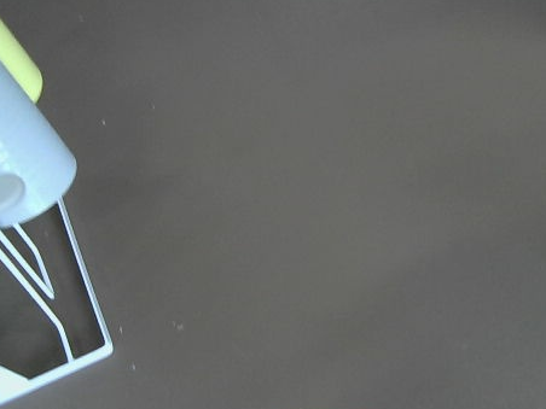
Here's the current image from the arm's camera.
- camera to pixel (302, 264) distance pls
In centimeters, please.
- Roughly 42.0 cm.
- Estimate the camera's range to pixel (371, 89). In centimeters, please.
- Roughly 49.0 cm.
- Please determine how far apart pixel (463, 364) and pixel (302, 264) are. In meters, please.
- Roughly 0.133 m.
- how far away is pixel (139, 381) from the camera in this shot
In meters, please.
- Roughly 0.383 m.
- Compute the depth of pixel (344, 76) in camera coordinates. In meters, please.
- Roughly 0.496 m.
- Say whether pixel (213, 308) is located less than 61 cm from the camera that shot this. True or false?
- True.
